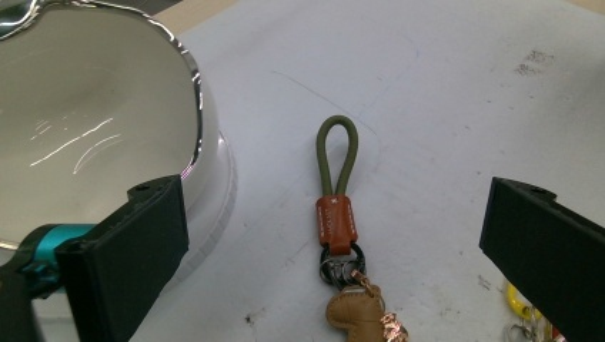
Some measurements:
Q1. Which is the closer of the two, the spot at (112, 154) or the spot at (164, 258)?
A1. the spot at (164, 258)

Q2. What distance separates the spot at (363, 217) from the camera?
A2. approx. 21.4 cm

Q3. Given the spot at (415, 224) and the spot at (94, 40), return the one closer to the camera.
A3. the spot at (94, 40)

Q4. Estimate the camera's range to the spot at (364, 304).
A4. approx. 17.5 cm

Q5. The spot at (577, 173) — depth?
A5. approx. 23.7 cm

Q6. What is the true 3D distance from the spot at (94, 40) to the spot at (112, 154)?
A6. approx. 7.6 cm

